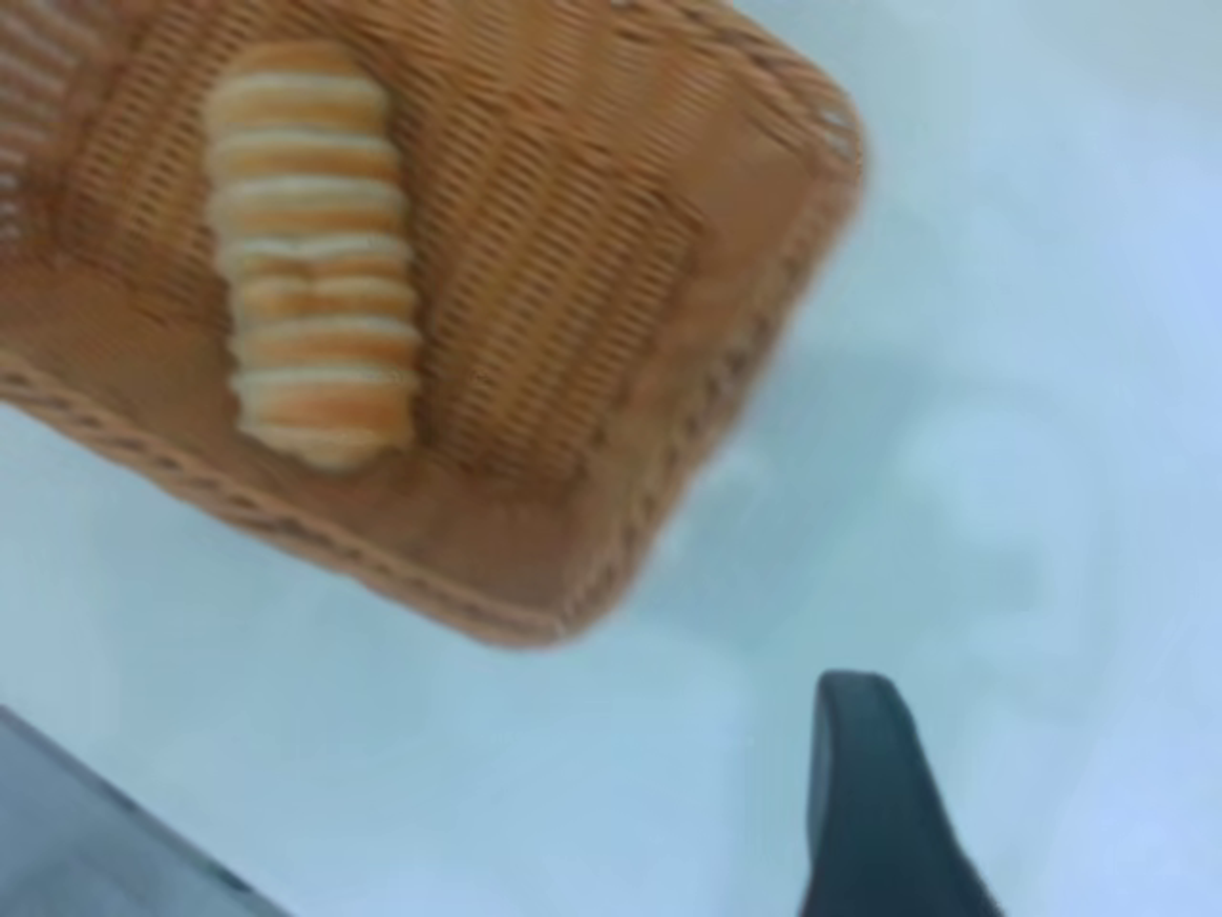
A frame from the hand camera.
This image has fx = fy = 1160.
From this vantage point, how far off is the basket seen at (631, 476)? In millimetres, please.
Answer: Roughly 371 millimetres
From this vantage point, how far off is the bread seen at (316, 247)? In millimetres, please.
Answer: Roughly 378 millimetres
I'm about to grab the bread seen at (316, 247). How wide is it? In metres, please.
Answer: Roughly 0.064 metres
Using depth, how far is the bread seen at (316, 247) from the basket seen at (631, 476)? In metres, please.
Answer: Roughly 0.126 metres
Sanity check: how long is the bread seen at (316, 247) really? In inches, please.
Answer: Roughly 5.7 inches
